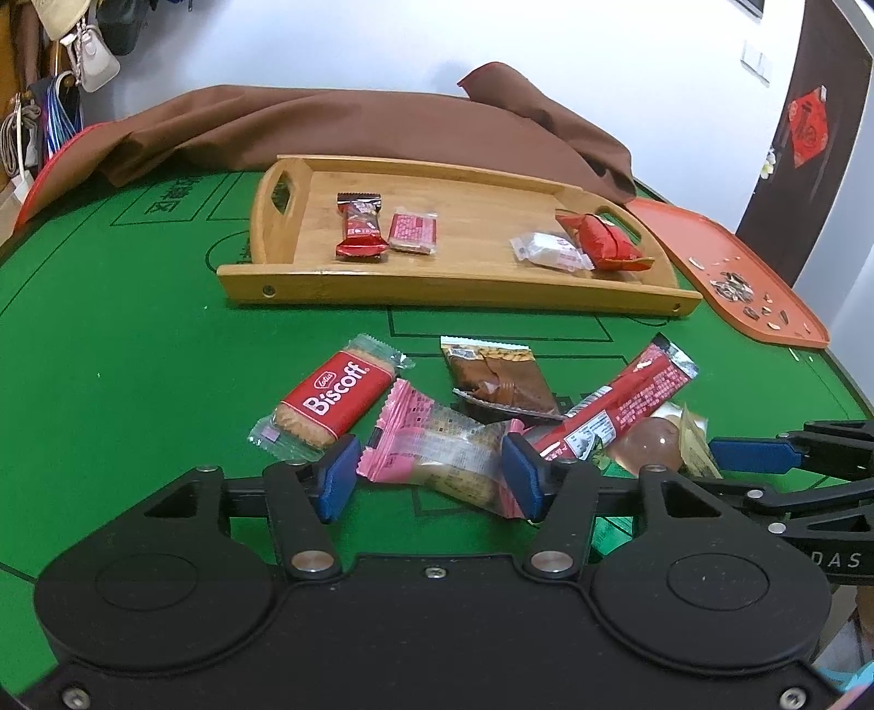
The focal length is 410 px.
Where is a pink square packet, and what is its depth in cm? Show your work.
Position in the image: (414, 231)
Edges: (388, 232), (436, 235)
Size in pixels = √((436 − 388)² + (235 − 232)²) = 48 px
True size ≈ 3.7 cm
Distance = focal length × true size ÷ size in pixels = 410 × 3.7 ÷ 48 = 31.6 cm
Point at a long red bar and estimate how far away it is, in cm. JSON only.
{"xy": [627, 404], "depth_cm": 18.7}
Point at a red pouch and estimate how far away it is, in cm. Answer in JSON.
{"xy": [600, 243], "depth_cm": 31.9}
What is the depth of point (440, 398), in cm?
20.7
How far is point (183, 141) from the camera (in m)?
0.355
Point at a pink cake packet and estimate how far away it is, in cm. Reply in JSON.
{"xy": [440, 456], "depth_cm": 15.1}
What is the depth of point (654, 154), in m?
1.014
